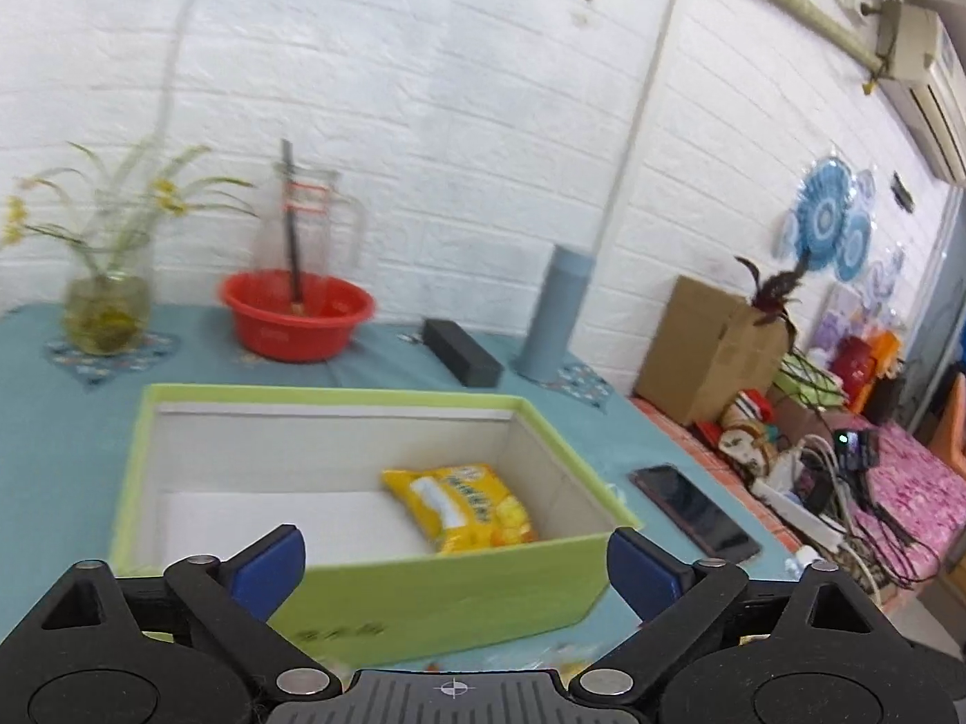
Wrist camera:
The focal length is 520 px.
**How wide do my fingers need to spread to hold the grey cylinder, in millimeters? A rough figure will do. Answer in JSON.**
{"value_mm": 56}

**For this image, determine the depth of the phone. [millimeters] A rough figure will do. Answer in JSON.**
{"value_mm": 508}

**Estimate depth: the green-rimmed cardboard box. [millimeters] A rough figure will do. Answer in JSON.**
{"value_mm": 337}

